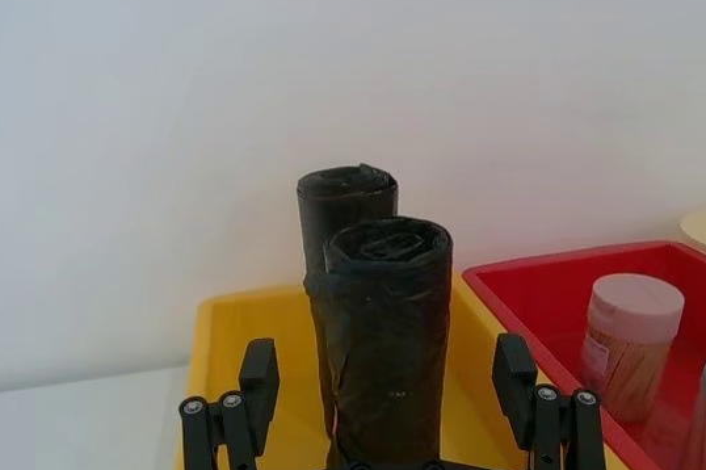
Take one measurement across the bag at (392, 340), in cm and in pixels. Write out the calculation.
Physical size ≈ 4.6 cm
Endpoints: (322, 340), (446, 340)
Size in the image = 446 - 322 = 124 px
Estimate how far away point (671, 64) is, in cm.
37.9
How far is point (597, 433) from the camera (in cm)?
14.0
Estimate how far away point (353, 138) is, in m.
0.346
